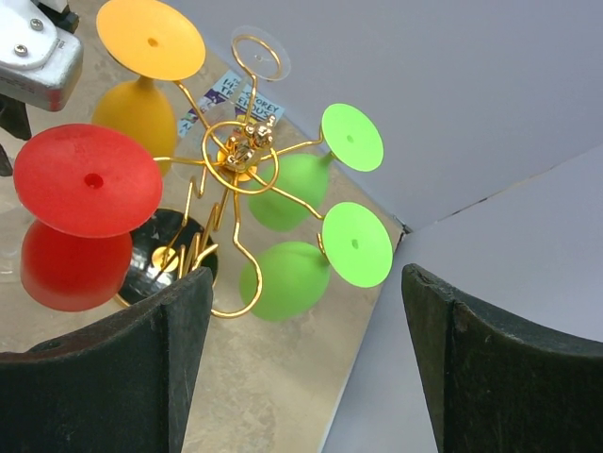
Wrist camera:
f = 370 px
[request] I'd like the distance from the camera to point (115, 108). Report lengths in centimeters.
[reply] About 32.5 cm.
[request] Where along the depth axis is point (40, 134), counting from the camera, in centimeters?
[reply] About 20.7 cm.
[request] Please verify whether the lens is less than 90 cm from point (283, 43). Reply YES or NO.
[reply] YES.
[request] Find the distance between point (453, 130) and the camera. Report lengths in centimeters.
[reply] About 65.7 cm.
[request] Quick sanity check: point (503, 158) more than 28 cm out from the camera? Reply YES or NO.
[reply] YES.
